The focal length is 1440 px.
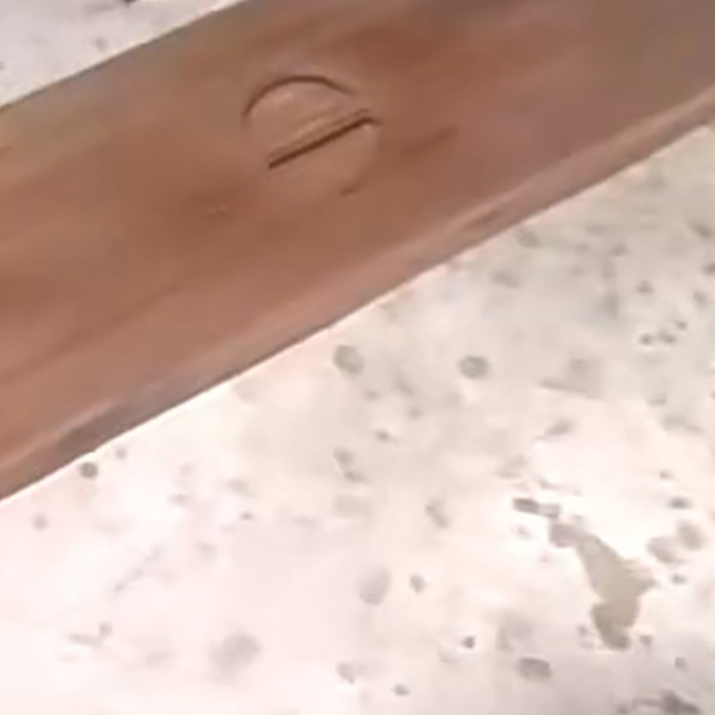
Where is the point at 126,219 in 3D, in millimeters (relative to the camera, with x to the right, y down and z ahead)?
(-111, -66, 690)

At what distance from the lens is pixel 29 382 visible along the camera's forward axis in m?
0.655

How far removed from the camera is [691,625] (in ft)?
2.145

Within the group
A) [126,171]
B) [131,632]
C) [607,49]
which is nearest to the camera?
[131,632]

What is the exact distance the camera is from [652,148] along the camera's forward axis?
2.538ft

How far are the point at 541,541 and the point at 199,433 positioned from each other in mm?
163

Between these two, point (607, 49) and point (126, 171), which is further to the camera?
point (607, 49)

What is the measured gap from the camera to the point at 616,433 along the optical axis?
2.285 ft

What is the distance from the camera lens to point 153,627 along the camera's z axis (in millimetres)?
614

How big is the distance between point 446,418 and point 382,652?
0.123 meters

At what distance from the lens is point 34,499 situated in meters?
0.636

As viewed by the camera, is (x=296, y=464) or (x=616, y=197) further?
(x=616, y=197)

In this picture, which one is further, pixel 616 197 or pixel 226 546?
pixel 616 197

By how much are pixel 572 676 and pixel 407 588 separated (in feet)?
0.266

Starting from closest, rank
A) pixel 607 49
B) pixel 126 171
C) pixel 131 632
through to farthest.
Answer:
1. pixel 131 632
2. pixel 126 171
3. pixel 607 49

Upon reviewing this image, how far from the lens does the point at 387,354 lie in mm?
699

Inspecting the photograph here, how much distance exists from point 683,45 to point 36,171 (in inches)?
14.05

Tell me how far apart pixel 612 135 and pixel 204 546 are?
314 mm

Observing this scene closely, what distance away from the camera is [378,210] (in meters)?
0.723

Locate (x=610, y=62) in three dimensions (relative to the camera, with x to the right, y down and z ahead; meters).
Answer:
(0.133, -0.156, 0.794)

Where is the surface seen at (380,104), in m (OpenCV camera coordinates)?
(0.011, -0.127, 0.741)

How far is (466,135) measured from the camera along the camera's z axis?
751 mm

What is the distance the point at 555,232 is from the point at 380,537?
190 mm
